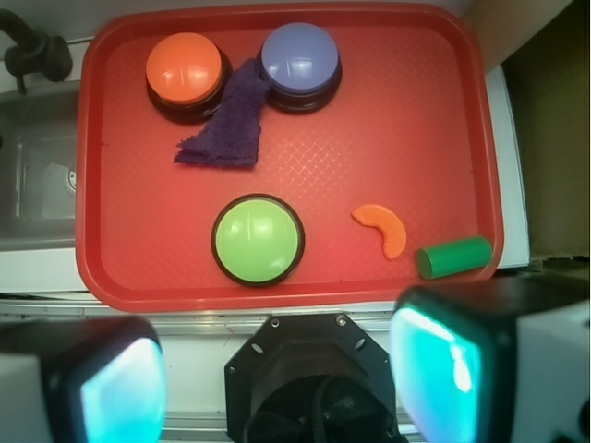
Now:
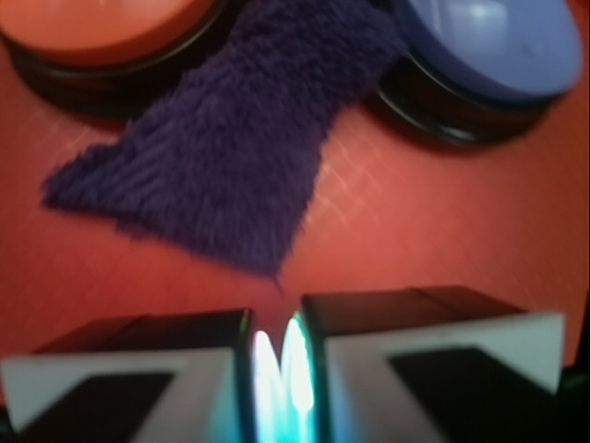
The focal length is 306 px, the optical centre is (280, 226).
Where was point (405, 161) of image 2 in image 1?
[285, 125]
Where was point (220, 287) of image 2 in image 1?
[224, 170]
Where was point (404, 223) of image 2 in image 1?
[286, 146]
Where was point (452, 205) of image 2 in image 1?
[303, 139]
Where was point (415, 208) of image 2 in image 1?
[289, 141]
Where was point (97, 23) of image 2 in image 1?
[186, 92]
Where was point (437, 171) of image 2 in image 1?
[297, 128]
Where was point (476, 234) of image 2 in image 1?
[313, 148]
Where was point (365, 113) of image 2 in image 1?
[270, 111]
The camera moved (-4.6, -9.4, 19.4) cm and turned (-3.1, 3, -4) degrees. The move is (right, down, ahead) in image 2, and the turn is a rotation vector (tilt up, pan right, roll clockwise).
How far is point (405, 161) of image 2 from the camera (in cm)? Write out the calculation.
Same point in image 1: (285, 125)
Lens distortion: small
With the camera's turn undone = (285, 125) rotated by (3.1, -3, 4) degrees = (277, 106)
Parallax in x = 277 − 405 = -128 px
Pixels from centre = 277 − 280 = -3 px
Depth = (focal length × move right − pixels from centre × move ahead) / parallax = (306 × (-4.6) − (-3) × 19.4) / (-128) = (-1407.6 − (-58.2)) / (-128) = -1349.4 / (-128) = 10.5 cm
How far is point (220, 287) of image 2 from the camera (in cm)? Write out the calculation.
Same point in image 1: (224, 170)
Lens distortion: small
With the camera's turn undone = (224, 170) rotated by (3.1, -3, 4) degrees = (211, 148)
Parallax in y = 148 − 287 = -139 px
Pixels from centre = 148 − 226 = -78 px
Depth = (focal length × move down − pixels from centre × move ahead) / parallax = (306 × (-9.4) − (-78) × 19.4) / (-139) = (-2876.4 − (-1513.2)) / (-139) = -1363.2 / (-139) = 9.8 cm
